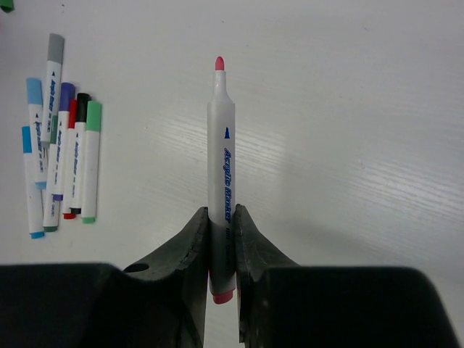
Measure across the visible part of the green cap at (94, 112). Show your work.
Actual size: about 3.0 cm
Endpoints: (93, 131), (95, 101)
Size in the image = sqrt((95 - 93)^2 + (131 - 101)^2) = 30 px
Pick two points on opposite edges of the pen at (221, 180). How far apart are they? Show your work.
Actual size: about 1.1 cm
Endpoints: (207, 180), (234, 180)
Size in the image = 234 - 207 = 27 px
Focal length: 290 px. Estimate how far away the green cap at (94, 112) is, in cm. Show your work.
Distance from the camera = focal length * actual size / size in the image = 290 * 3.0 / 30 = 29.0 cm
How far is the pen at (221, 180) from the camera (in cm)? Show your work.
Distance from the camera = focal length * actual size / size in the image = 290 * 1.1 / 27 = 11.8 cm
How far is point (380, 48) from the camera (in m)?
0.21
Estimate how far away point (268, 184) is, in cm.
23.4
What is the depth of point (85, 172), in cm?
28.0
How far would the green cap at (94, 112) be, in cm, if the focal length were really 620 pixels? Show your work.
Distance from the camera = focal length * actual size / size in the image = 620 * 3.0 / 30 = 62.0 cm
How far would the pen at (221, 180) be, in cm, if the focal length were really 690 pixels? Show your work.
Distance from the camera = focal length * actual size / size in the image = 690 * 1.1 / 27 = 28.1 cm
